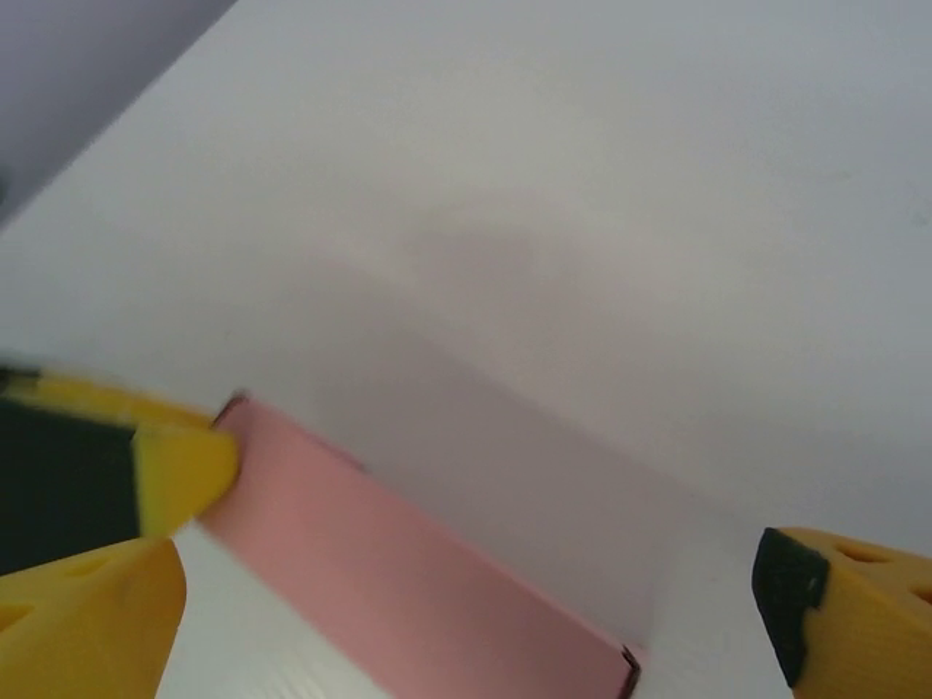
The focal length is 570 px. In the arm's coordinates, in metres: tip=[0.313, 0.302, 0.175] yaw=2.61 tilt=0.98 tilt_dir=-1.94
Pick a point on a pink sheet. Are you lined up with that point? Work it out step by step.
Pink sheet: at (439, 625)
Spot straight below the gripper: (527, 598)
Gap right in the picture ≈ -0.024 m
Gap up in the picture ≈ -0.006 m
Picture right, in the arm's axes = (cos(yaw), sin(yaw)) = (cos(2.61), sin(2.61)) = (-0.862, 0.507)
Picture up, in the arm's axes = (-sin(yaw), cos(yaw)) = (-0.507, -0.862)
Move = gap right × picture right + gap up × picture up = -0.024 × (-0.862, 0.507) + (-0.006) × (-0.507, -0.862) = (0.024, -0.007) m
New position = tip + move = (0.313, 0.302) + (0.024, -0.007) = (0.337, 0.295) m
Distance to move = √(0.024² + (-0.007)²) = 0.025 m
Lined up (within 0.02 m)? 0.025 ≥ 0.02, so no
